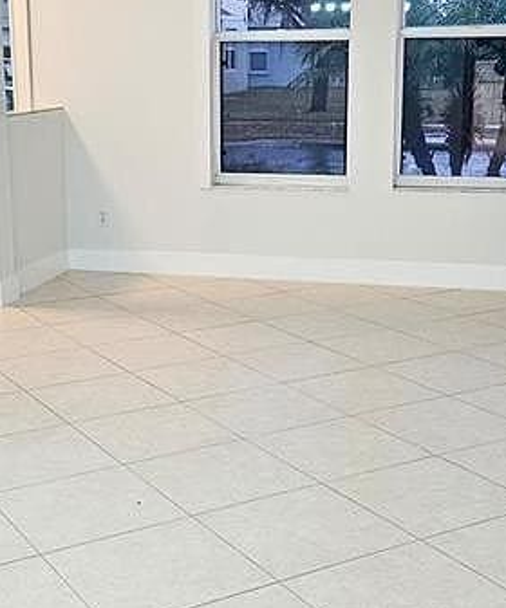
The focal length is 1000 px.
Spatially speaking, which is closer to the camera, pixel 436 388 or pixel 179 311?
pixel 436 388

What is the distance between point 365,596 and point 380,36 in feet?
12.4

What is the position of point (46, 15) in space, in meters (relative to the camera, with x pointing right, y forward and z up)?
(-1.23, 5.88, 1.72)

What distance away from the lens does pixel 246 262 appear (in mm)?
6011

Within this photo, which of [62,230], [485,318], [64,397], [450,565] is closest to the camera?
[450,565]

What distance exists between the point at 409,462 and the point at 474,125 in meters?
2.86

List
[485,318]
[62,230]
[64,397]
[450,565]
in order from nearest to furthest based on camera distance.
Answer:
[450,565]
[64,397]
[485,318]
[62,230]

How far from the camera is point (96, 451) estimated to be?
3.38 m

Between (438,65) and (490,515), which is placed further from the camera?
(438,65)

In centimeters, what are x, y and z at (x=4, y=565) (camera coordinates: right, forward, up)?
(-65, 262, -68)

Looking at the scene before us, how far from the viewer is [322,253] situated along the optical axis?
5.90 m

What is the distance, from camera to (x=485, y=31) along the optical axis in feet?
17.8

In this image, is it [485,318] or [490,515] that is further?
[485,318]

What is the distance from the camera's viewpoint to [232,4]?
5.76 meters

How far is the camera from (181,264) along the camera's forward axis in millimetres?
6096

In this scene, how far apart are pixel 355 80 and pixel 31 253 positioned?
6.85 ft

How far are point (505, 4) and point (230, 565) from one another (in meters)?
3.90

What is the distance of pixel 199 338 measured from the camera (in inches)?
187

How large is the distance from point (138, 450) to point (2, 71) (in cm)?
263

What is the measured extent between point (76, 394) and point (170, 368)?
1.57ft

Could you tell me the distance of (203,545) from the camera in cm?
273

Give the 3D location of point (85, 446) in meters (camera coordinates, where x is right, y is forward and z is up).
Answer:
(-0.57, 3.43, -0.49)

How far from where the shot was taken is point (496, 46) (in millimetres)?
5478
